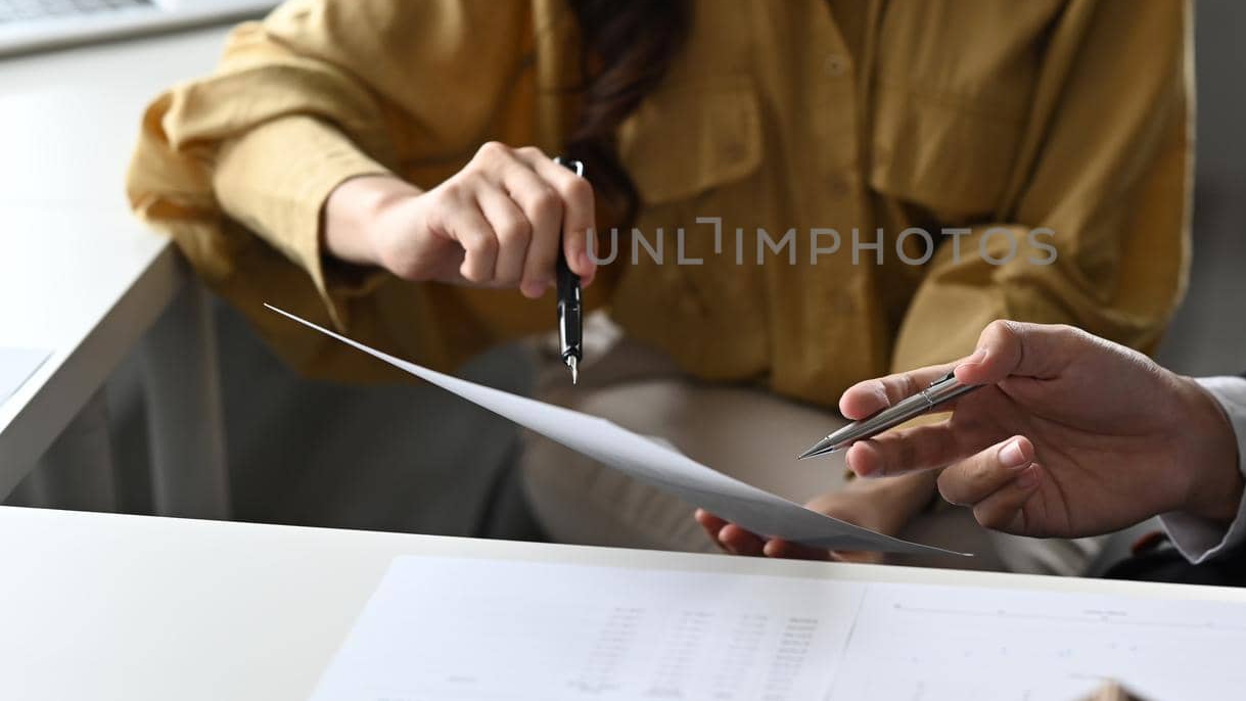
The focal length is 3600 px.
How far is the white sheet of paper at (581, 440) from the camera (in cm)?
200.8
